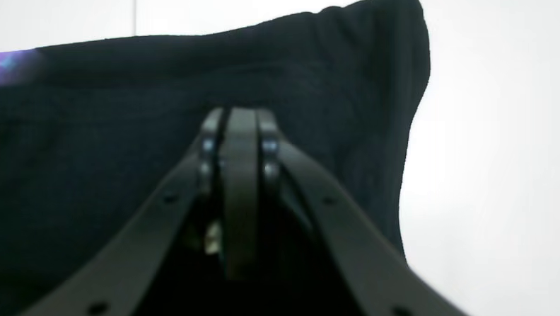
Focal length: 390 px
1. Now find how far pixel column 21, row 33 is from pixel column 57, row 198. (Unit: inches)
~3.8 inches
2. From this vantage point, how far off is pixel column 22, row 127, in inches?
6.8 inches, roughly.
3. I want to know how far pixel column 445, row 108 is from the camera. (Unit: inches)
Roughly 7.7 inches from the viewpoint.
